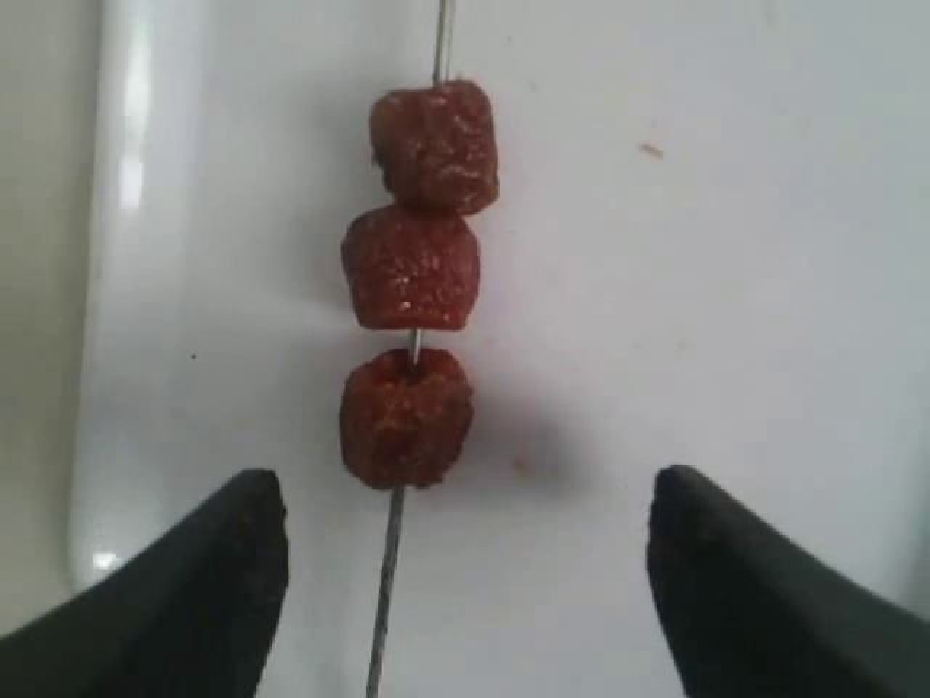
Q: On the image's horizontal axis, does the white tray at column 708, row 306 fall left or right of the metal skewer at column 382, row 631?
A: Right.
Q: In the direction the gripper is pointing, would moving 0.01m take the fingertips beyond the white tray at column 708, row 306? (Y/N)
A: N.
Q: Assuming the metal skewer at column 382, row 631 stays put, should the white tray at column 708, row 306 be carried down or up in the picture to reach it?
A: Down.
